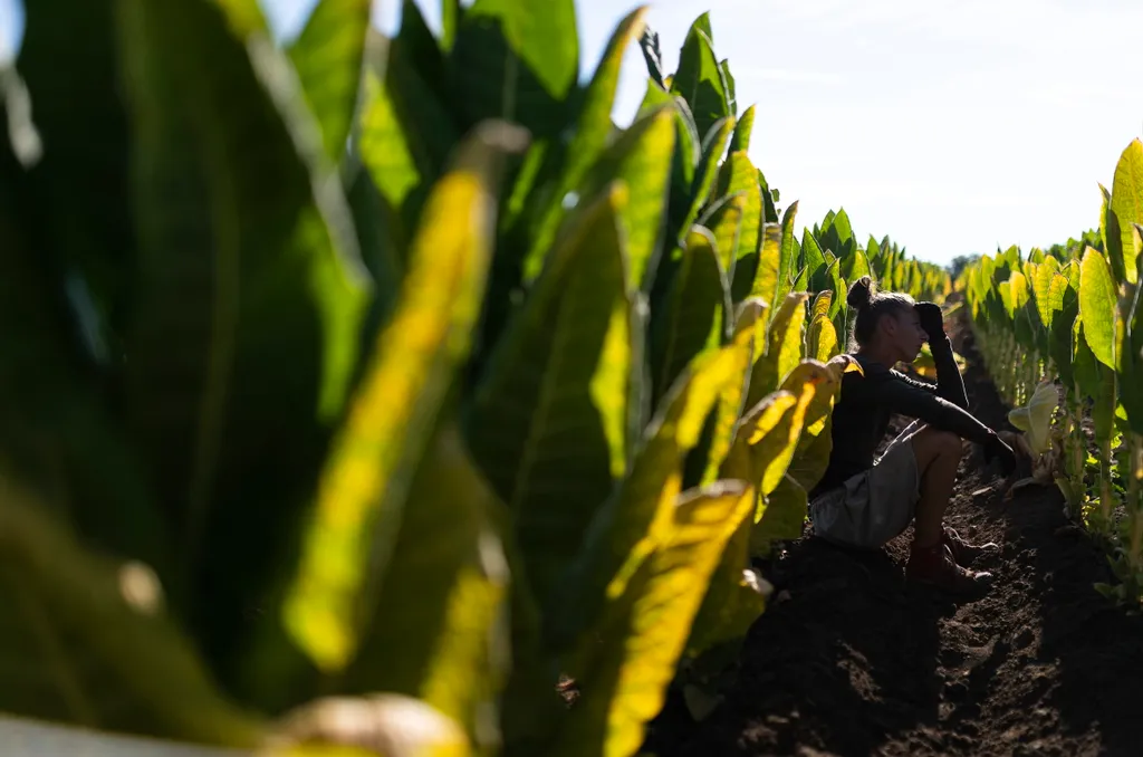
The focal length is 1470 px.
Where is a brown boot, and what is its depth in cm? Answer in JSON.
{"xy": [943, 571], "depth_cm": 463.2}
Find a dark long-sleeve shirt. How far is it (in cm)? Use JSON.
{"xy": [889, 401], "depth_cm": 456.9}
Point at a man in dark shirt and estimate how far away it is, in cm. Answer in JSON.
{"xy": [913, 453], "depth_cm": 472.1}
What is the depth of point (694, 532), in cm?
255.5
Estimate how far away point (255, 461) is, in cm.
228.2
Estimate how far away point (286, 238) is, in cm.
220.5
